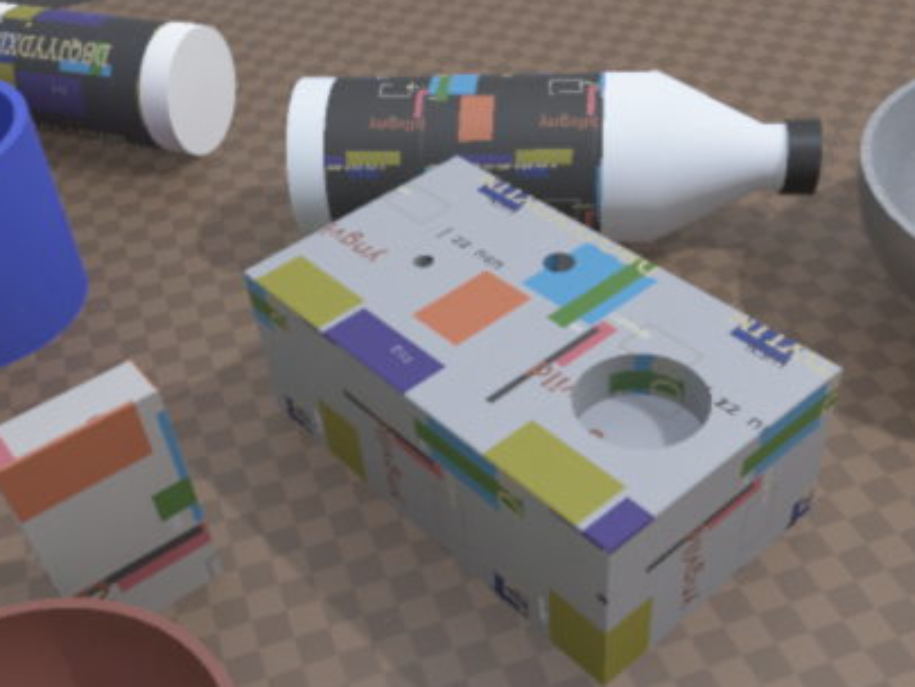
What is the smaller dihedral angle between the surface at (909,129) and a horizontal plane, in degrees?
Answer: 74°.
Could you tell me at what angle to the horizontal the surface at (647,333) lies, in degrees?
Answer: 0°.
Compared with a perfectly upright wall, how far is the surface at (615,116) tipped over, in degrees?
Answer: 60°.
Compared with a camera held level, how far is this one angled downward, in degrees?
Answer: 41°.
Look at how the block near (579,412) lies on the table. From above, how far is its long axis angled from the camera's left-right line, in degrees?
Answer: 49°.
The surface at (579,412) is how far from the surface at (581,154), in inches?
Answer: 5 in.
